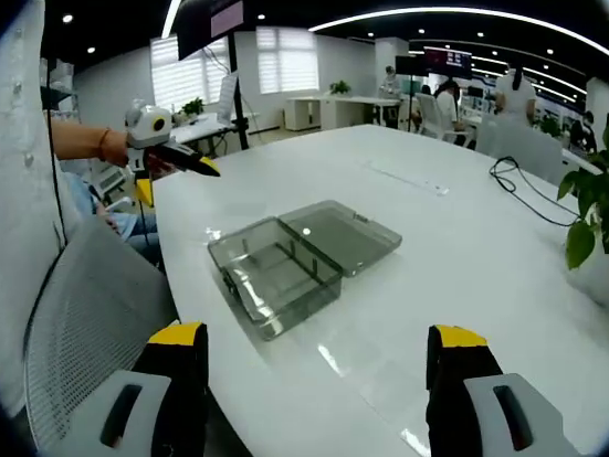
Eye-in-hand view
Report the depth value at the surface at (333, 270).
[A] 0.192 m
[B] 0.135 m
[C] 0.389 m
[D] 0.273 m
[D] 0.273 m
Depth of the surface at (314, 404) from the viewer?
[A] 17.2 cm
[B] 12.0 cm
[A] 17.2 cm
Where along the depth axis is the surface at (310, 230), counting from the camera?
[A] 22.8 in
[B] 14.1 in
[B] 14.1 in
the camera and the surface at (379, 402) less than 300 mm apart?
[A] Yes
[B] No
[A] Yes
